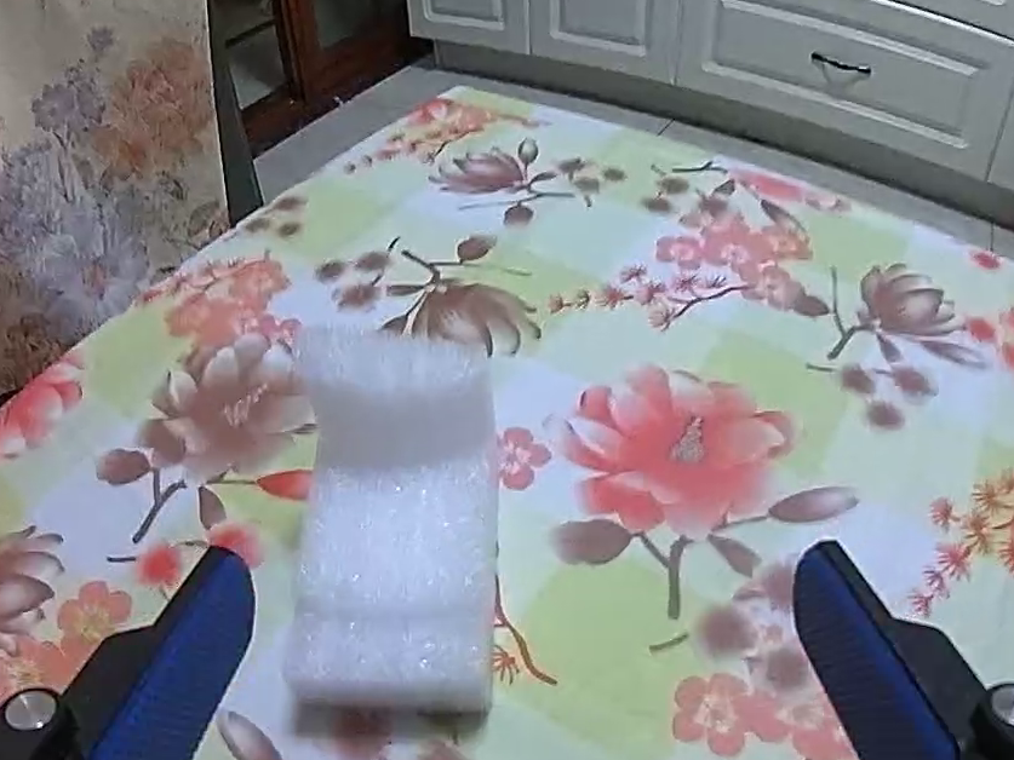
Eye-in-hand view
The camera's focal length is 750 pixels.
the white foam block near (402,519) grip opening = 2.0 in
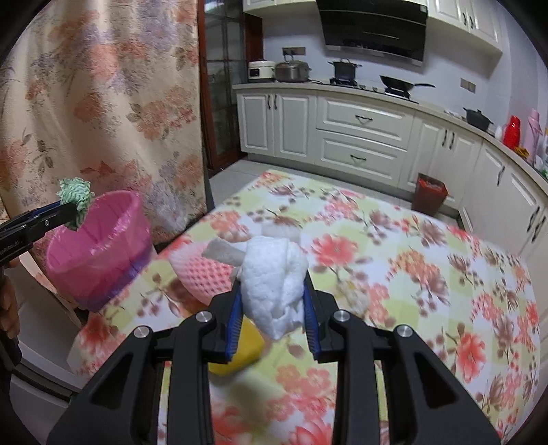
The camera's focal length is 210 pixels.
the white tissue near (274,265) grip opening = 1.2 in
